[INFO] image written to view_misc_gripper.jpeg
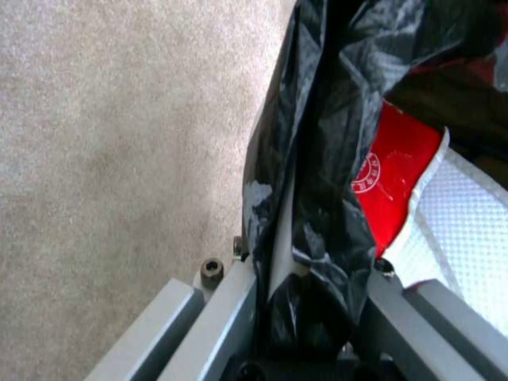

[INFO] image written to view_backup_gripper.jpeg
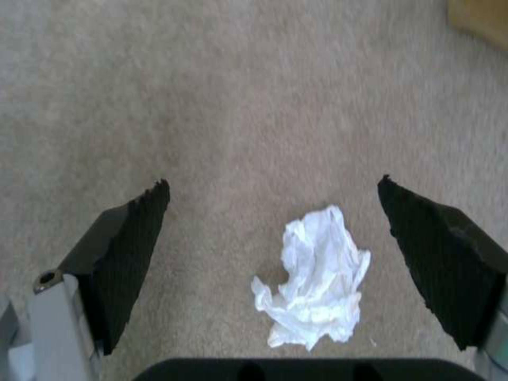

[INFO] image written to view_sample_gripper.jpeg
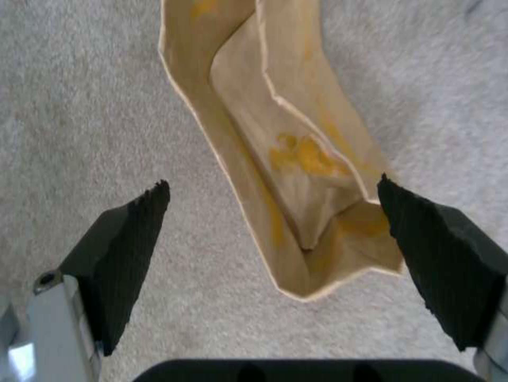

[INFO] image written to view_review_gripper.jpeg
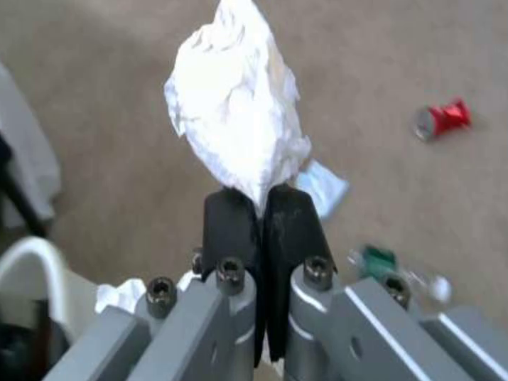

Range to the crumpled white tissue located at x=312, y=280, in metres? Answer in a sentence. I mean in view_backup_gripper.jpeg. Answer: The depth is 0.211m.
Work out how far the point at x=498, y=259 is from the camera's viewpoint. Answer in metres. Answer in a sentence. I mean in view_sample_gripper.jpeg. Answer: It's roughly 0.072m from the lens.
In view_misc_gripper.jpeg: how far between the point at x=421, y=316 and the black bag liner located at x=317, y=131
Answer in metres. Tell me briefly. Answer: 0.053m or so.
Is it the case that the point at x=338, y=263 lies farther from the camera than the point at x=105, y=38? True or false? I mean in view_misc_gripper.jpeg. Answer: False.
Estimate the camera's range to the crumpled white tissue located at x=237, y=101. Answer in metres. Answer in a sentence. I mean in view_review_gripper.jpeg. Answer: It's 0.120m away.
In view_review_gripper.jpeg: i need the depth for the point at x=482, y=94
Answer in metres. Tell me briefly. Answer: Looks like 0.940m.
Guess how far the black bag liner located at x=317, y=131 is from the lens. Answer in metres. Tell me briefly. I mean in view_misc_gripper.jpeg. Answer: Close to 0.079m.
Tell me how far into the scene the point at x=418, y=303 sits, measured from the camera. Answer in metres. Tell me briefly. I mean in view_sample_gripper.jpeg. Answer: Maybe 0.211m.
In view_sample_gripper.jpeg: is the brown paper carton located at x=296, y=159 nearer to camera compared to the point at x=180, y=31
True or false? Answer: False.
